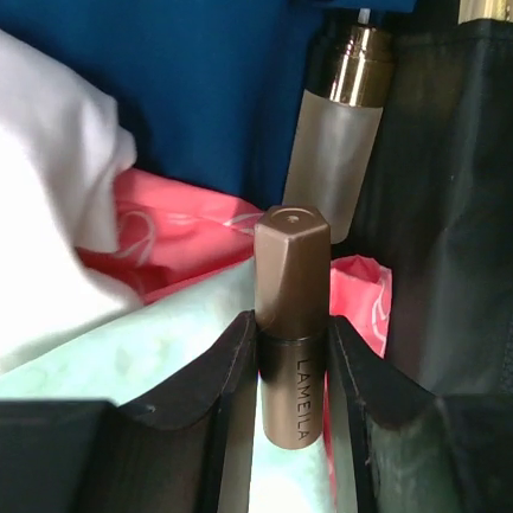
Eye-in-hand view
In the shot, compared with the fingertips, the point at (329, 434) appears lower.
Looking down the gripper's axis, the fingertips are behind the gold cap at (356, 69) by 10.3 centimeters.
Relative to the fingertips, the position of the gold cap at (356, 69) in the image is higher.
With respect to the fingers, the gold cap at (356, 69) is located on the right.
